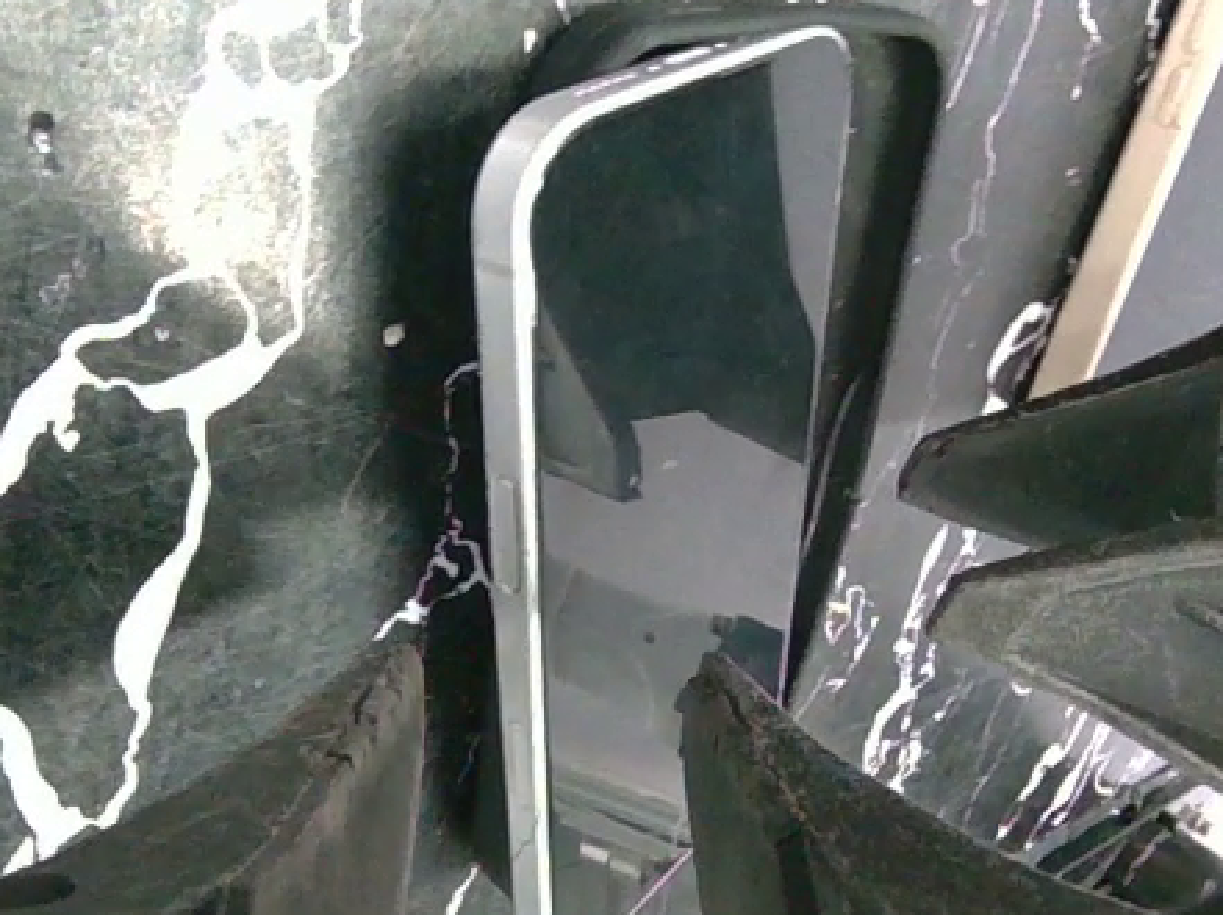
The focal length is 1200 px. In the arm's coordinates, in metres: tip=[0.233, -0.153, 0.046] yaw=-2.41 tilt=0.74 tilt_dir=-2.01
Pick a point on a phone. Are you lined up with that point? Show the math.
Phone: at (658, 195)
Where the gripper would land if lowered vertically: (484, 616)
Offset right in the image ≈ 0.028 m
Offset up in the image ≈ 0.050 m
Image right, in the arm's axes = (cos(yaw), sin(yaw)) = (cos(-2.41), sin(-2.41)) = (-0.744, -0.668)
Image up, in the arm's axes = (-sin(yaw), cos(yaw)) = (0.668, -0.744)
Move = offset right × image right + offset up × image up = 0.028 × (-0.744, -0.668) + 0.050 × (0.668, -0.744) = (0.013, -0.056) m
Goal = tip + move = (0.233, -0.153) + (0.013, -0.056) = (0.246, -0.209) m
Distance to move = √(0.013² + (-0.056)²) = 0.057 m
Lined up (within 0.02 m)? 0.057 ≥ 0.02, so no
